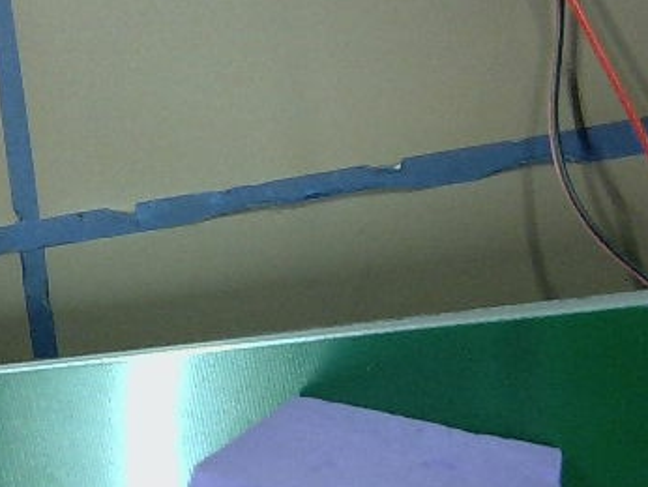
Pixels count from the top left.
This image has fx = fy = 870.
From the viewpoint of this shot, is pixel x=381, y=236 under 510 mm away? Yes
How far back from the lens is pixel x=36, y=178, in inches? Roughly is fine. 12 in
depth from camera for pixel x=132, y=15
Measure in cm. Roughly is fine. 29 cm
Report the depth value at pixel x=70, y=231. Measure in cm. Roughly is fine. 29 cm
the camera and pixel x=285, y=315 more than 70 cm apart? No
